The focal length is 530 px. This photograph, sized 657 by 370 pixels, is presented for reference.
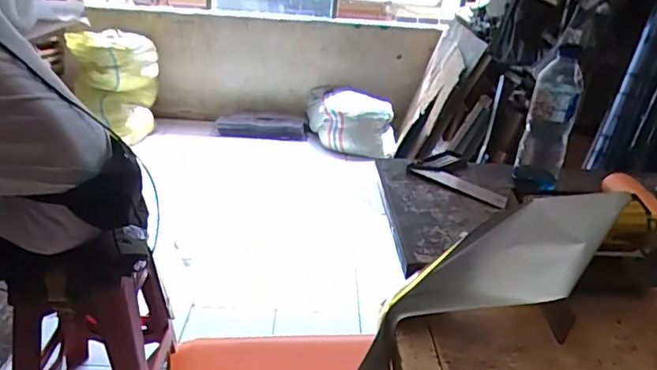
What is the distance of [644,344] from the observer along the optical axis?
509 mm

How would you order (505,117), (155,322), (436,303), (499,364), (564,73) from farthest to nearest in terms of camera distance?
(505,117) > (155,322) > (564,73) > (436,303) > (499,364)

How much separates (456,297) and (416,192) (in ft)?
0.99

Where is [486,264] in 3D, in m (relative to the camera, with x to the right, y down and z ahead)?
(0.166, 0.083, 0.551)

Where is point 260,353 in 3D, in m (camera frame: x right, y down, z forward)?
(-0.136, 0.335, 1.043)

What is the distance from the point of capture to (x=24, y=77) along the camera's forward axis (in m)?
1.08

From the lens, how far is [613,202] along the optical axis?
0.56 metres

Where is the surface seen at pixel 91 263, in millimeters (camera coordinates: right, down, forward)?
(-514, 171, 1141)

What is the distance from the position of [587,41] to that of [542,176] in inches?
67.96

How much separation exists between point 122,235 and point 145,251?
0.229ft

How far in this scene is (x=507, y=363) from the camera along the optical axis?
469mm

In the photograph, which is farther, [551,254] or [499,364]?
[551,254]

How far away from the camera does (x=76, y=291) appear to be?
113.9cm

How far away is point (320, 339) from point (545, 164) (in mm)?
557

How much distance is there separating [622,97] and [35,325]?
2.06 m

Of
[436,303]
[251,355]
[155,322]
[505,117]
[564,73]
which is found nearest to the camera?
[436,303]

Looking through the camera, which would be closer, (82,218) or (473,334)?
(473,334)

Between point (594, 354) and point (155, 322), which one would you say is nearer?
point (594, 354)

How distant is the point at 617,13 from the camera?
2.14 m

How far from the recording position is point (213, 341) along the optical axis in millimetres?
1053

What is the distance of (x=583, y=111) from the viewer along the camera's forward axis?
8.098 ft

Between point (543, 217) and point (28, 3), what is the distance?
183.4 centimetres

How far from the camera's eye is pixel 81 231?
3.703 feet
